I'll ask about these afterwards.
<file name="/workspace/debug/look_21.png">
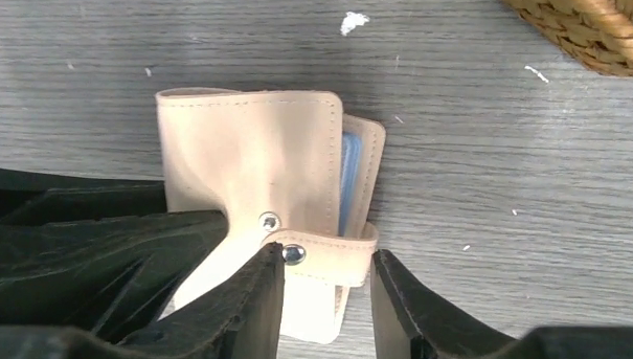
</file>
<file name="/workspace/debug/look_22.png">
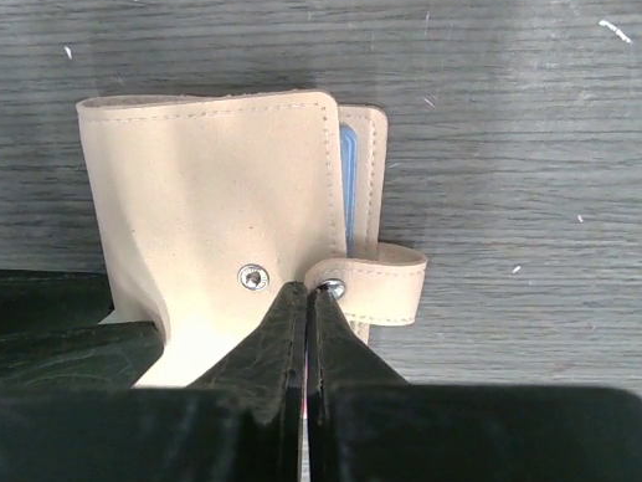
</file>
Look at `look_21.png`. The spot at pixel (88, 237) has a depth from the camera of 13 cm.
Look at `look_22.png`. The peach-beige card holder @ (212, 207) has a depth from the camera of 14 cm.
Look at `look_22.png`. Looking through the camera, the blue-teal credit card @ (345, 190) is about 14 cm away.
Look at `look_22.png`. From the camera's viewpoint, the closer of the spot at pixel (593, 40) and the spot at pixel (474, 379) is the spot at pixel (593, 40).
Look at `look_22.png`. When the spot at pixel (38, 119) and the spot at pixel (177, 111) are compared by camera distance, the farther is the spot at pixel (38, 119).
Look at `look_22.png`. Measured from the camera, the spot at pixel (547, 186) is 15 cm away.
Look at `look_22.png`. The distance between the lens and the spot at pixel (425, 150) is 15 cm.
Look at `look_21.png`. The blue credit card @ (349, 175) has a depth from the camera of 17 cm.
